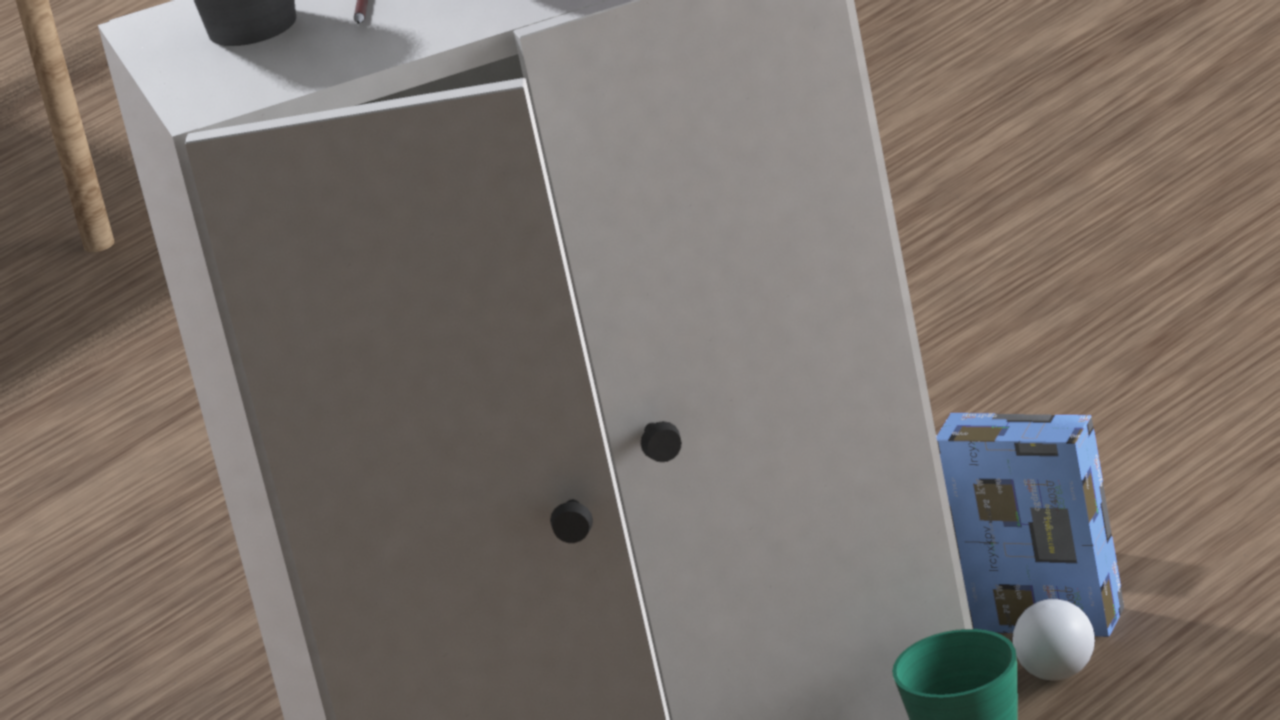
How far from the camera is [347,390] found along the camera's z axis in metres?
3.071

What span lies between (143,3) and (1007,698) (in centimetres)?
184.9

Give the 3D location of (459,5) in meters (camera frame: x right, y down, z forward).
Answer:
(-0.117, -0.229, 3.101)

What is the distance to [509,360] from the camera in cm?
305.7

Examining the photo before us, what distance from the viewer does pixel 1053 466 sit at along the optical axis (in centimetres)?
334.9

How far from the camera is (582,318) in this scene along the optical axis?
10.265 ft

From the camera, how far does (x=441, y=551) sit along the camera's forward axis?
3124 millimetres

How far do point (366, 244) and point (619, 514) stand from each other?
25.0 centimetres

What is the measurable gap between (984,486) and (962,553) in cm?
6.2

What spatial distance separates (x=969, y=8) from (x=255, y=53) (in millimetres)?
1435

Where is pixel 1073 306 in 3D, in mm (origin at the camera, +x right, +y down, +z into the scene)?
(349, -43, 3859)

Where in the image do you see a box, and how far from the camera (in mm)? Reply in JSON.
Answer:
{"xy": [1029, 517], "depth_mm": 3379}

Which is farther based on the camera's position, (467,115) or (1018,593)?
(1018,593)

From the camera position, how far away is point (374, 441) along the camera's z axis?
3.087 m

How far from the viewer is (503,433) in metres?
3.082

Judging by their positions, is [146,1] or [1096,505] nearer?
[1096,505]

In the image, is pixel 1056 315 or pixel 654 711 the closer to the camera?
pixel 654 711

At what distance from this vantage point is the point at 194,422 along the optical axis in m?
3.979
